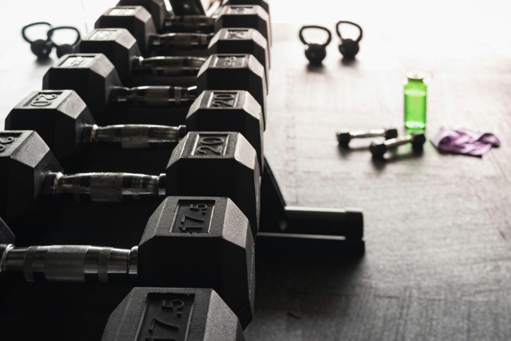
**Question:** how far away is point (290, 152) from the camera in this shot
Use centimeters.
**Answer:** That's 331 cm.

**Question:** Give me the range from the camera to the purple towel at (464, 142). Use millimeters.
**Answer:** Its depth is about 3344 mm.

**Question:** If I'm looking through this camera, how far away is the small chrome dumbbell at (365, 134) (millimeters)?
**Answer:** The small chrome dumbbell at (365, 134) sits about 3382 mm away.

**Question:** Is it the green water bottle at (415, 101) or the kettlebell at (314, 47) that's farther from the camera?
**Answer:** It would be the kettlebell.

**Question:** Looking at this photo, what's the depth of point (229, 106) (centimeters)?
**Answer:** It's 191 cm away.

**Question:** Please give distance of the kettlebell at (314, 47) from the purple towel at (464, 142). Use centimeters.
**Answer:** Just about 105 cm.

